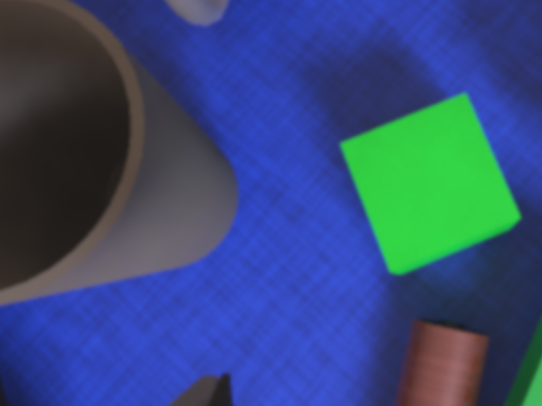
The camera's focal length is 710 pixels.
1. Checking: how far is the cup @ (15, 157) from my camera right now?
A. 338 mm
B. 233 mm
B. 233 mm
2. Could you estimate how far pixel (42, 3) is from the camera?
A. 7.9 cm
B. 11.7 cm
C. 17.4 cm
C. 17.4 cm
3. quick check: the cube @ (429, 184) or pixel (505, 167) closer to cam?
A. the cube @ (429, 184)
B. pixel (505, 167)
A. the cube @ (429, 184)
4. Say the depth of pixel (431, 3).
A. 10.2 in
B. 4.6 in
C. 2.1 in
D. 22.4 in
A. 10.2 in
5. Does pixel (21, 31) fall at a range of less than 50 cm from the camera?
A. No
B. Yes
B. Yes
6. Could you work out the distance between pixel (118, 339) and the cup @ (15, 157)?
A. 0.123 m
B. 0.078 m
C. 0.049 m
B. 0.078 m
